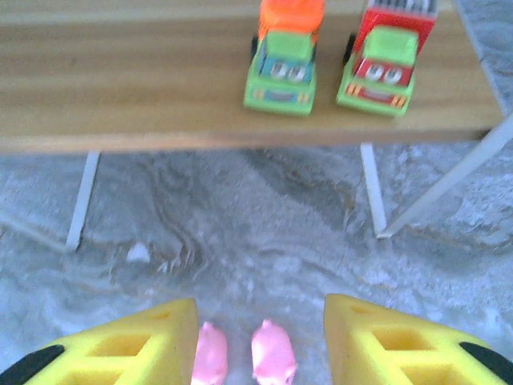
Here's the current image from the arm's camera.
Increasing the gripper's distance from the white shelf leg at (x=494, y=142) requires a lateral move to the left.
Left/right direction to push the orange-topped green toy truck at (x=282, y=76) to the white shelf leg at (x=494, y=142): right.
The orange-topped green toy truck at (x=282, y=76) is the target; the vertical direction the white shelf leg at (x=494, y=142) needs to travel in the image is up.
